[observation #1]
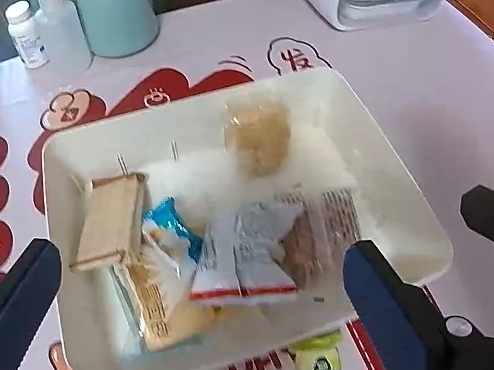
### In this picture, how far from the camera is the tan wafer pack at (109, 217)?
14 inches from the camera.

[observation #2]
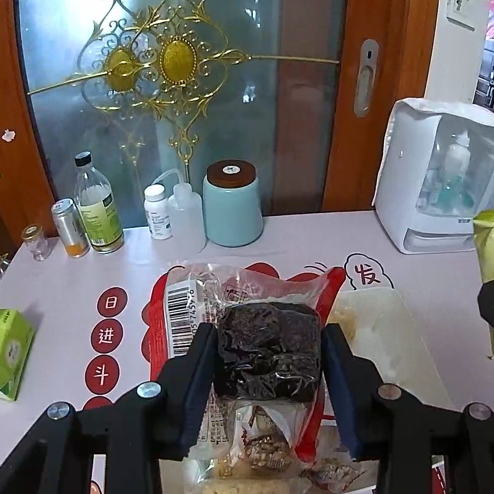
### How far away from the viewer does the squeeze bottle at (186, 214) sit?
Close to 20 inches.

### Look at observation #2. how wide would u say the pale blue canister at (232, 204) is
It measures about 4 inches.

